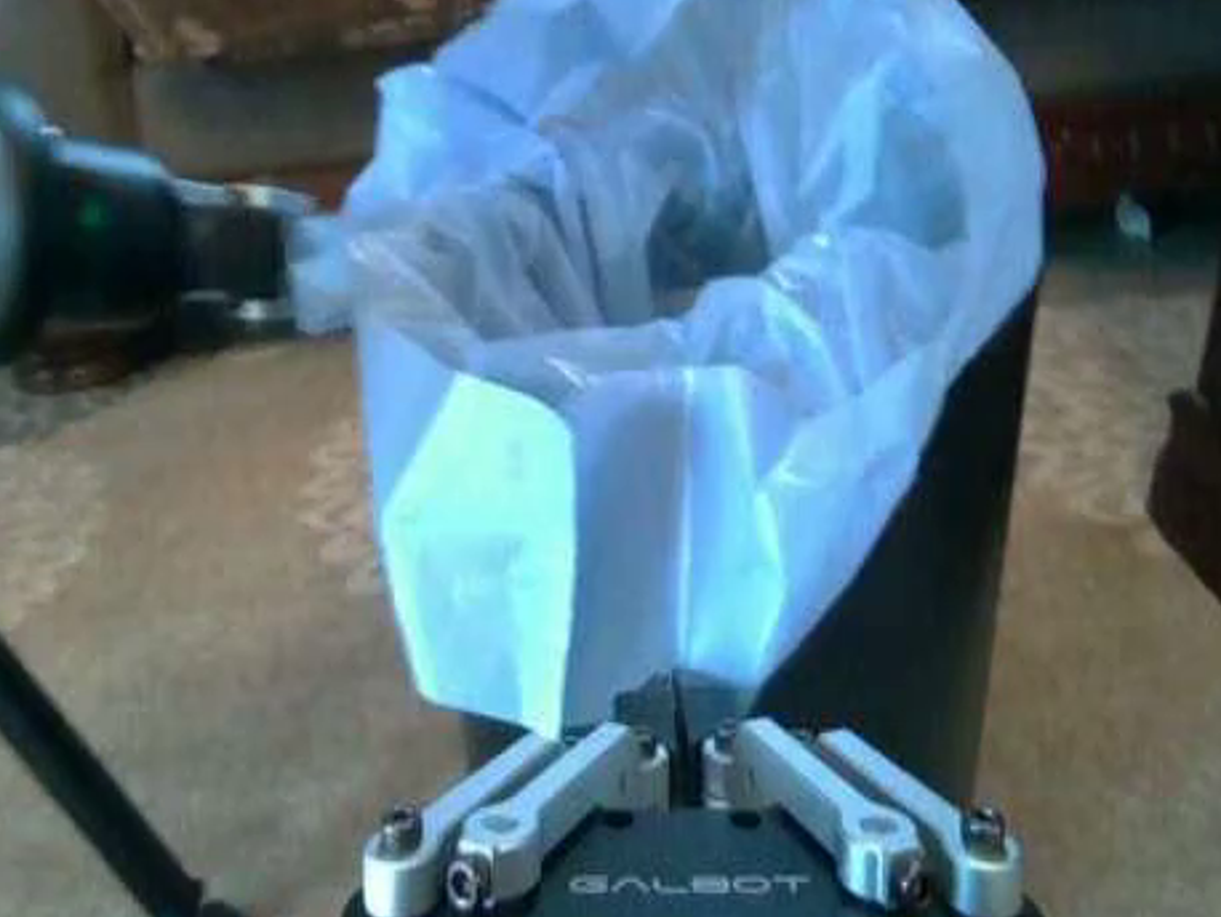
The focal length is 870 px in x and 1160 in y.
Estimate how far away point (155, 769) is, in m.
0.53
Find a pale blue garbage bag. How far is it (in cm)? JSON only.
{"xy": [694, 225], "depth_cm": 38.3}
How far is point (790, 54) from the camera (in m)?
0.34
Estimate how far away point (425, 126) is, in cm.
38.7
